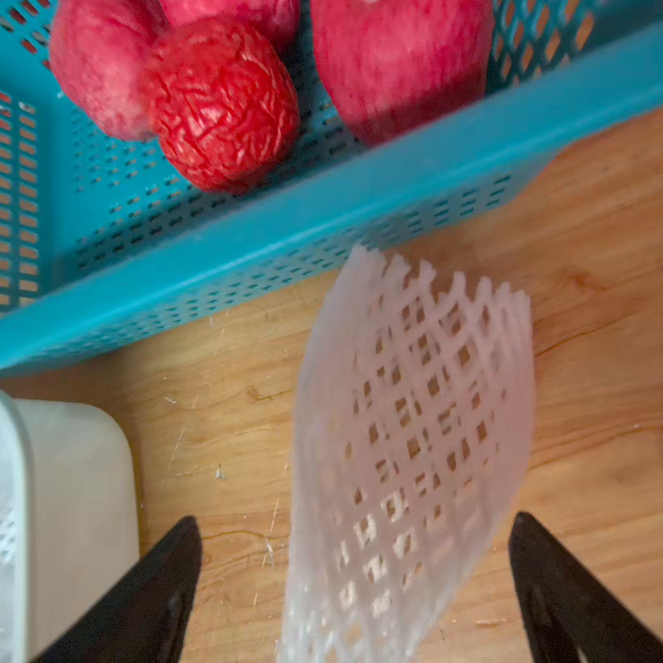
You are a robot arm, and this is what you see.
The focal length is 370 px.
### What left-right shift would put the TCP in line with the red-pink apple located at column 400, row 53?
My estimate is 0.5 in to the right.

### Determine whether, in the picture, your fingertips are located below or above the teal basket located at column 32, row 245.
In the picture, the fingertips are below the teal basket located at column 32, row 245.

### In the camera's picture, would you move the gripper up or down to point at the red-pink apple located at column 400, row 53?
Go up.

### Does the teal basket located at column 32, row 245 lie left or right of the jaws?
Left, judging by the image.

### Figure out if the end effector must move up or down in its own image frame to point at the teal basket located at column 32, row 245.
Camera frame says up.

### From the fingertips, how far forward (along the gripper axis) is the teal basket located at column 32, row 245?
The teal basket located at column 32, row 245 is 6.7 in ahead.

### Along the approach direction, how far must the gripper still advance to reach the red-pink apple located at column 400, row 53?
About 3.4 in.

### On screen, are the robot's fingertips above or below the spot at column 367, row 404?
In the picture, the robot's fingertips are below the spot at column 367, row 404.

